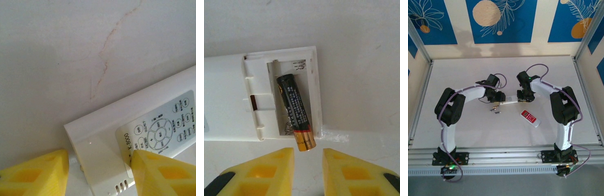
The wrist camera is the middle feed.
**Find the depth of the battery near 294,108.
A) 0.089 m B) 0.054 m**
A

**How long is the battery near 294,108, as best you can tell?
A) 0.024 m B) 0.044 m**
B

